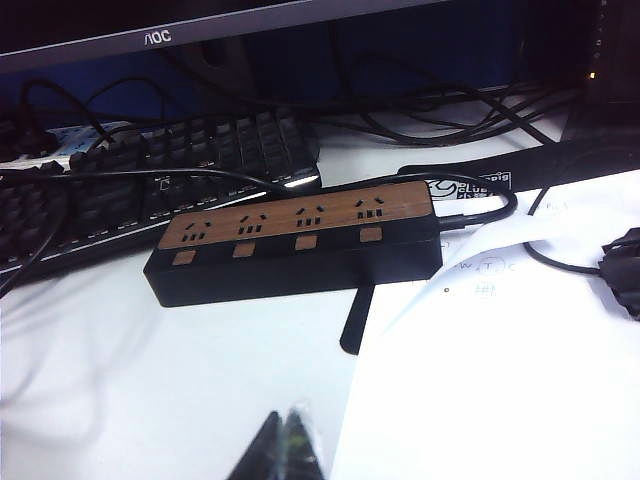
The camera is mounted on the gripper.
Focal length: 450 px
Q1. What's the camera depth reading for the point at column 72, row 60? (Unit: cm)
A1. 37.9 centimetres.

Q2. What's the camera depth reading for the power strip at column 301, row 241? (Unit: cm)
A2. 29.6 centimetres.

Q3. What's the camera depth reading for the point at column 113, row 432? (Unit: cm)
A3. 24.5 centimetres.

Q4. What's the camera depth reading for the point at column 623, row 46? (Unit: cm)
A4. 33.5 centimetres.

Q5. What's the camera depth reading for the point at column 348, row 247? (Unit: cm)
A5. 28.2 centimetres.

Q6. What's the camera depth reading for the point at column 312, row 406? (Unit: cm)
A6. 23.4 centimetres.

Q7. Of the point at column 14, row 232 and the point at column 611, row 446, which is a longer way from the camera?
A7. The point at column 14, row 232.

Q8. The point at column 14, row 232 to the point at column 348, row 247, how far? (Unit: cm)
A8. 27.4 centimetres.

